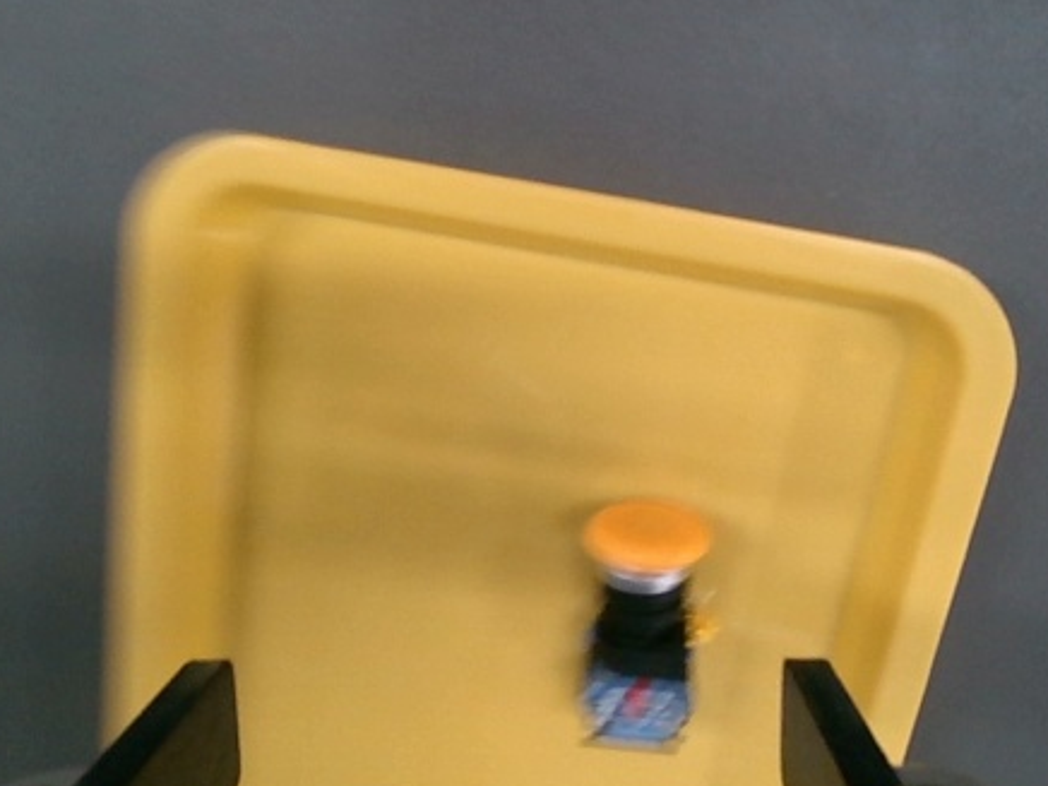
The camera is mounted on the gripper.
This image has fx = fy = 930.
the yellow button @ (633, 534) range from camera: 30.1 centimetres.
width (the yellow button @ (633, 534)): 4.2 centimetres.
